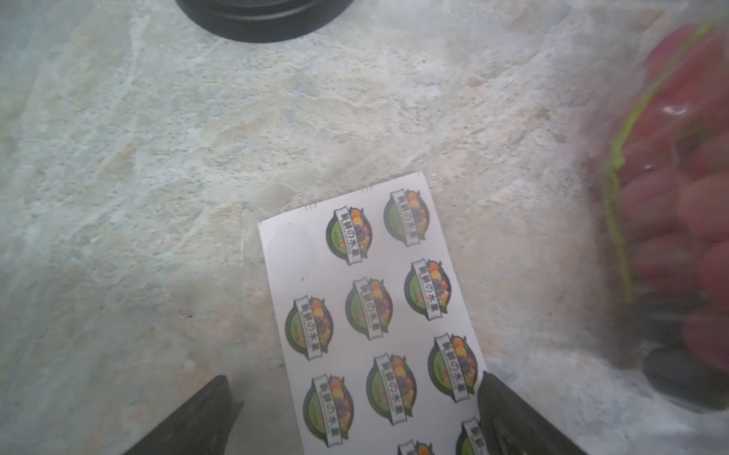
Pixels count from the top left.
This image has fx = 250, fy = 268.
[request] What translation, sideways and vertical only, points the jaws at the sticker sheet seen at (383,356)?
[reply] 1.1 centimetres right; 0.7 centimetres up
[request] Left or right: where is the label seen at (444,343) relative to the jaws?
[A] right
[B] left
[reply] A
[request] Up or down, going by the wrist camera, to point the end effector at the label seen at (444,343)?
[A] up
[B] down
[reply] A
[request] How far forward must the end effector still travel before its fingertips come level with the sticker sheet?
[reply] 0.6 centimetres
[request] Need depth of the label seen at (444,343) from the camera.
[A] 20.3 centimetres
[B] 4.7 centimetres
[C] 9.8 centimetres
[D] 42.1 centimetres
[reply] C
